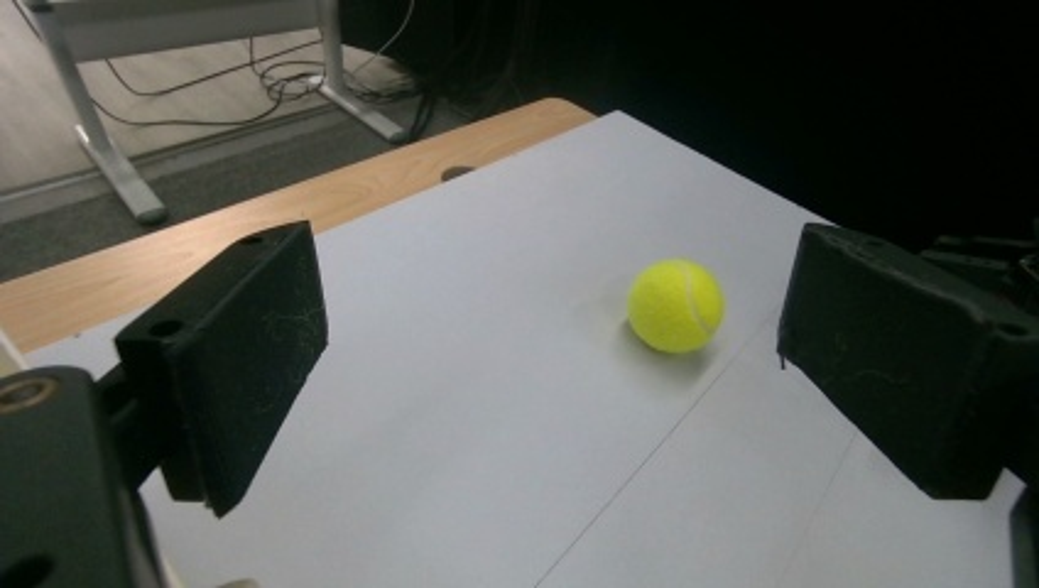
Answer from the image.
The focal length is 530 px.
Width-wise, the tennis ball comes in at 64 mm.
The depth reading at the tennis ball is 353 mm.
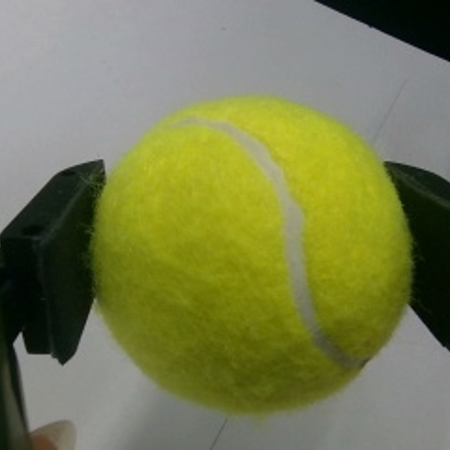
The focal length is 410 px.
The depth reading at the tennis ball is 71 mm.
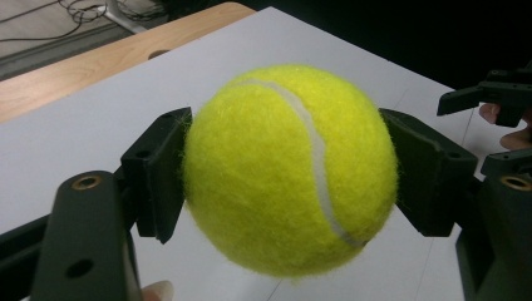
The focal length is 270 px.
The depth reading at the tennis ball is 70 mm.
